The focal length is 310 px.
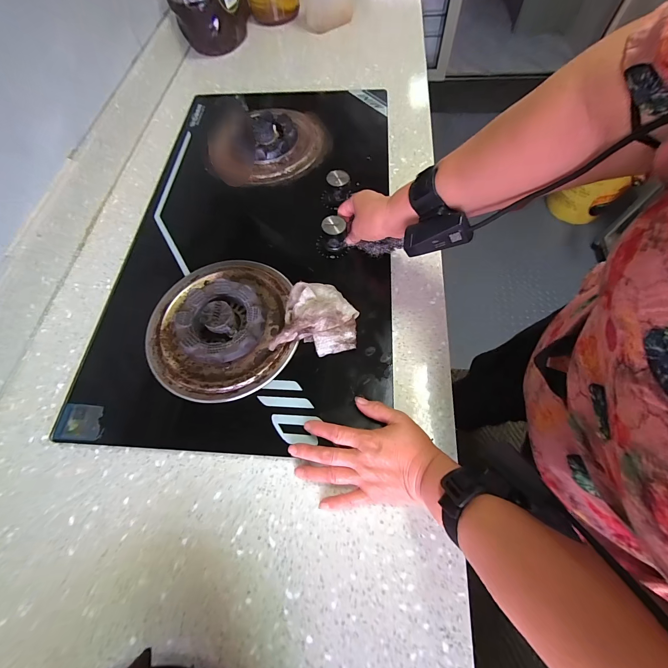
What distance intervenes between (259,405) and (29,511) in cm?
29.7

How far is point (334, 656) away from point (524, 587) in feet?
0.701

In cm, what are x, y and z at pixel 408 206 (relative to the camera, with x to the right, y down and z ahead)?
(8.9, -15.3, 37.1)

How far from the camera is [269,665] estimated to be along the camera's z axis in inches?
11.79

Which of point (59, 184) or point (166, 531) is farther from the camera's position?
point (59, 184)

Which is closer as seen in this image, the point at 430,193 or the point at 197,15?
the point at 430,193

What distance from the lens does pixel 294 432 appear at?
38.2 cm

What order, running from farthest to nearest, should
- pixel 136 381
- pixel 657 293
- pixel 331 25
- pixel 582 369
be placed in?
pixel 331 25
pixel 136 381
pixel 582 369
pixel 657 293

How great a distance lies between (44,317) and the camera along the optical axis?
0.493 meters

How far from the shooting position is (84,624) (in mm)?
321

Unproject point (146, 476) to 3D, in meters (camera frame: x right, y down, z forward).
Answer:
(-0.230, 0.174, 0.380)

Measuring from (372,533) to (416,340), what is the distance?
24.3 centimetres

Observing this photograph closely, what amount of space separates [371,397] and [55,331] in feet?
1.627

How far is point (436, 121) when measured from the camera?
199.1 centimetres

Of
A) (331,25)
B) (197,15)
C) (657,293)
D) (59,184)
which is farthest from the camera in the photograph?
(331,25)

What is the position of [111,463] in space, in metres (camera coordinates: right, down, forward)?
(-0.279, 0.162, 0.388)

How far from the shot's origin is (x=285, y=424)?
1.273 feet

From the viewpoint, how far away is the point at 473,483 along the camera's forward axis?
27.0cm

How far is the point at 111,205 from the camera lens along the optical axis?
59.2cm

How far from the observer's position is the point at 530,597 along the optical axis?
0.651 ft

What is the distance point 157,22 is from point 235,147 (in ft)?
1.576

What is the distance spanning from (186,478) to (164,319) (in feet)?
0.731

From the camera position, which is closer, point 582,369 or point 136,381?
point 582,369
